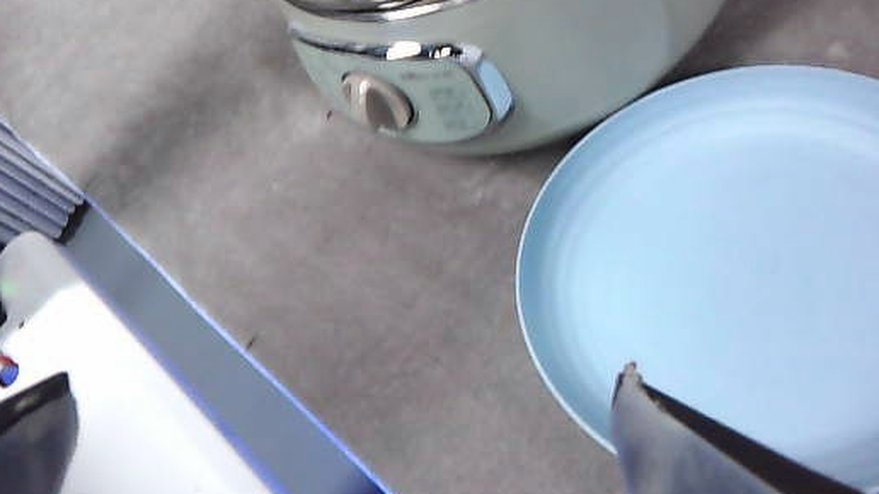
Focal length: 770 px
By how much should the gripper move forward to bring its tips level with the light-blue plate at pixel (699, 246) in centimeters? 22.2 centimetres
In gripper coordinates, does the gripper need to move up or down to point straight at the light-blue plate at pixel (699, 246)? down
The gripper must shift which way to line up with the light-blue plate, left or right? right
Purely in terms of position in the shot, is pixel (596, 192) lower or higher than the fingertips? higher
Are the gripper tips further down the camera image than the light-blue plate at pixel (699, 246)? yes
